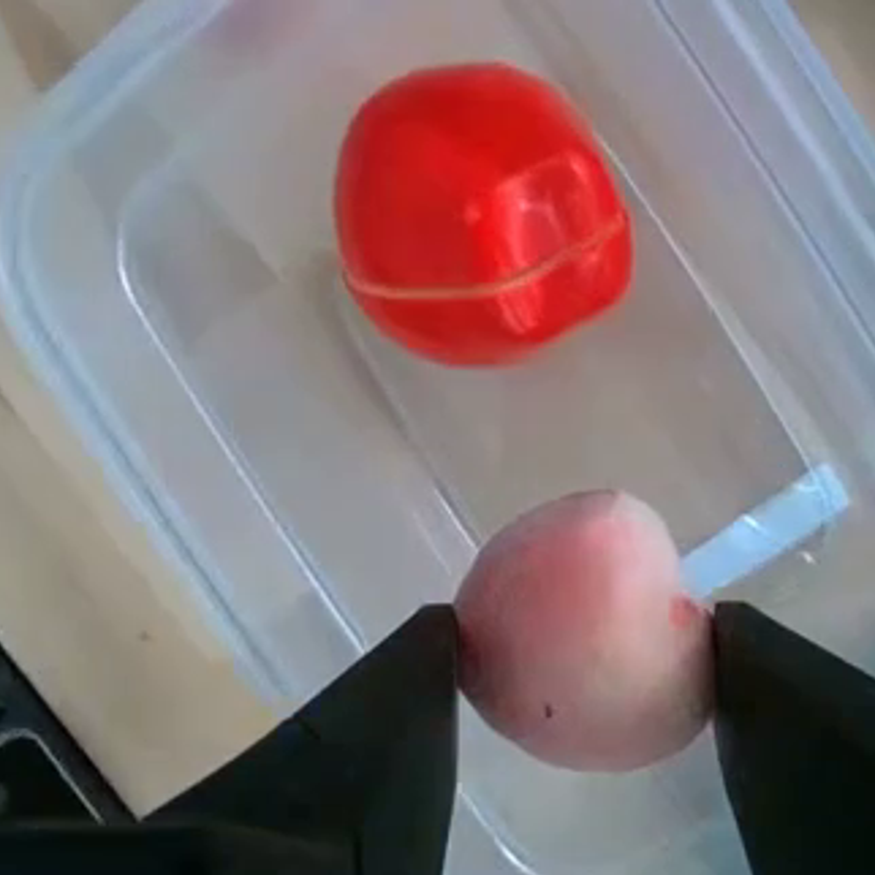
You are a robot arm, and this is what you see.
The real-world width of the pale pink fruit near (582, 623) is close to 1.1 in.
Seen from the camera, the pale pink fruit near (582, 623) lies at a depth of 3.7 in.
